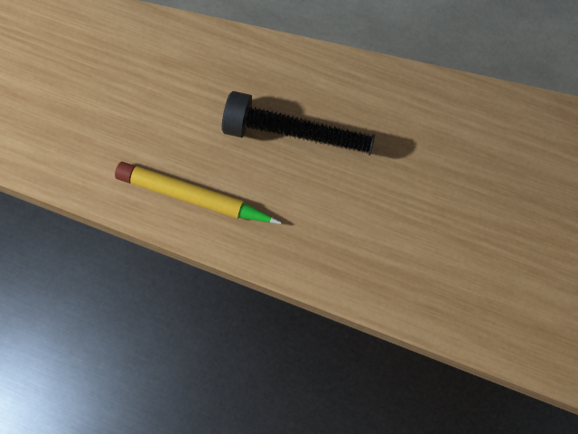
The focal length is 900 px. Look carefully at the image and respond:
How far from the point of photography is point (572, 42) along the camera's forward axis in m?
0.57

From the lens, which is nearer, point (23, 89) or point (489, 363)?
point (489, 363)

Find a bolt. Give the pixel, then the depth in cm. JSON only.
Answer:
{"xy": [288, 126], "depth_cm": 61.5}

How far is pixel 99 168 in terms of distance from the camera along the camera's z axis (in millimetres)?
628

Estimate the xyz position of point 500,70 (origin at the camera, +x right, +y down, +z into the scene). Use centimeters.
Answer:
(14.9, -10.3, 63.2)

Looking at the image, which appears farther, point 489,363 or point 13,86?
point 13,86

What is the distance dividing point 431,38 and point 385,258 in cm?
15.3

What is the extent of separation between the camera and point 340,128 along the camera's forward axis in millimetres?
617

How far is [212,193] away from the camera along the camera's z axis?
2.006 feet

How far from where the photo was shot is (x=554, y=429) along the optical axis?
1387 mm

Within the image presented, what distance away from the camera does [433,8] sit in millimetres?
571

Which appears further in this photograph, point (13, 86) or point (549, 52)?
point (13, 86)

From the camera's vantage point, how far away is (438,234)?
24.23 inches

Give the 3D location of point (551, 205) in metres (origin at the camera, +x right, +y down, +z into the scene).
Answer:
(0.182, -0.008, 0.620)

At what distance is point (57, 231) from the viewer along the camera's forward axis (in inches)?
57.81

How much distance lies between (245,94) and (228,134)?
0.097 feet

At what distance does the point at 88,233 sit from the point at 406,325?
959mm

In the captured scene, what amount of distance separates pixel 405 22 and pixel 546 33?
0.299ft
